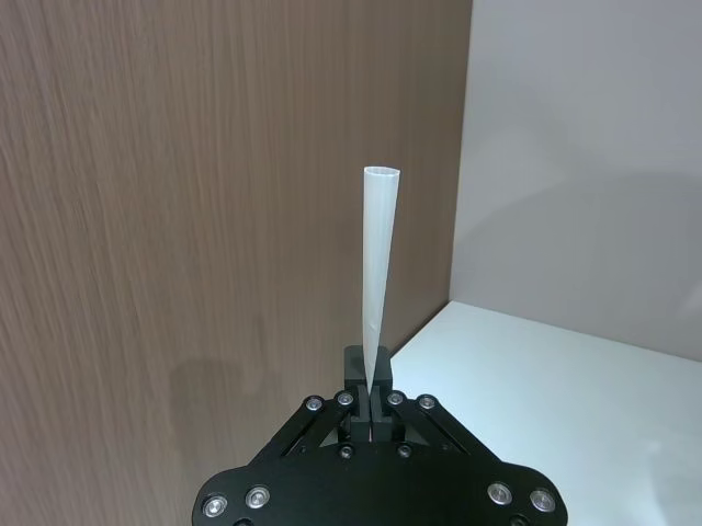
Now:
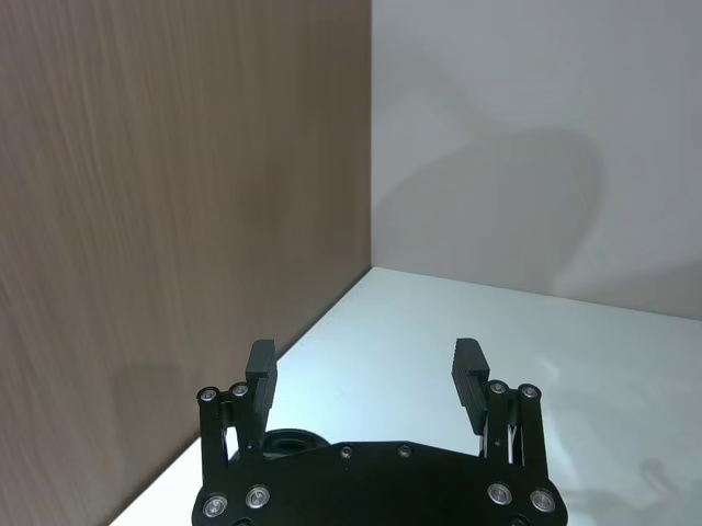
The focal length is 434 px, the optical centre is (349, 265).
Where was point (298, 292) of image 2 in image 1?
hidden
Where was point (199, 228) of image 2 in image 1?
[300, 258]
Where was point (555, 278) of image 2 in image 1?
[652, 331]
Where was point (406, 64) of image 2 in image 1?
[503, 101]
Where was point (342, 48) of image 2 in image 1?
[441, 86]
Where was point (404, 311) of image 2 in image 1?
[483, 350]
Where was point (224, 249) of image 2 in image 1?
[319, 279]
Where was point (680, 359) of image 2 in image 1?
out of view
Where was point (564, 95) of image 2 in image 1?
[677, 139]
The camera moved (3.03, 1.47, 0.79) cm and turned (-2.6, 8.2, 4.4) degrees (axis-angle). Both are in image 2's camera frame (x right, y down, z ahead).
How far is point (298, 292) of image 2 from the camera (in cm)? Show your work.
Match in image 1: hidden, so can't triangulate
Depth ≈ 56.5 cm
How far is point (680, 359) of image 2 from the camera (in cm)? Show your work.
Match in image 1: out of view, so can't triangulate
Depth ≈ 54.3 cm
